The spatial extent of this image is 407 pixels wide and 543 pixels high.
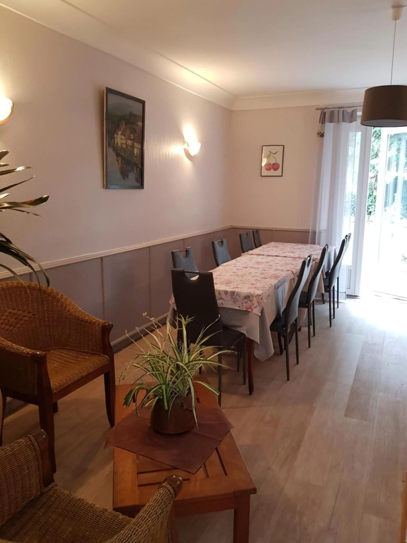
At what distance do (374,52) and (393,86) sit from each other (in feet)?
3.11

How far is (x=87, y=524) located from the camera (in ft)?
4.12

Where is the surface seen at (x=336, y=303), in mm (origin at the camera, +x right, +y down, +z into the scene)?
(1693, 409, 5422)

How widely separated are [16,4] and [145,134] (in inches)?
62.0

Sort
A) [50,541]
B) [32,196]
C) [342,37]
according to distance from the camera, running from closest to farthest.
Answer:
1. [50,541]
2. [32,196]
3. [342,37]

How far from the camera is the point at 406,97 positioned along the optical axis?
9.89 ft

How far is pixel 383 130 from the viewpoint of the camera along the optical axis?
536cm

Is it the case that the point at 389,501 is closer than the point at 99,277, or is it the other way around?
the point at 389,501

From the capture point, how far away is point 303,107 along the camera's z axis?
5.46m

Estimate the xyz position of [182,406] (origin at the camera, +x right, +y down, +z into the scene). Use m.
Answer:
(-0.08, 0.54, 1.71)

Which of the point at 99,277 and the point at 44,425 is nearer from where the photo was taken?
the point at 44,425

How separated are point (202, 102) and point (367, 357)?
3.36 meters

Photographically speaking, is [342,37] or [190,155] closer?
[342,37]

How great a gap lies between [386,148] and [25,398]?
16.9 feet

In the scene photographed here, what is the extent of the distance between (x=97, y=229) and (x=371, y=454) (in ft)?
8.22

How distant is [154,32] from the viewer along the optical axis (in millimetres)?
3328

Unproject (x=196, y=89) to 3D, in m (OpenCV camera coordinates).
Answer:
(-0.08, -2.04, 4.78)

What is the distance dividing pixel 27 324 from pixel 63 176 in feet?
3.63

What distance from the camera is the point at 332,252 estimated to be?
16.8 feet

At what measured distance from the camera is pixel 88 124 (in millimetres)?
3240

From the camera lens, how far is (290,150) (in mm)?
5637

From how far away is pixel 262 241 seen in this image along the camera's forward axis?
6000mm

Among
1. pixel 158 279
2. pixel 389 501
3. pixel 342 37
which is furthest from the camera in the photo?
pixel 158 279
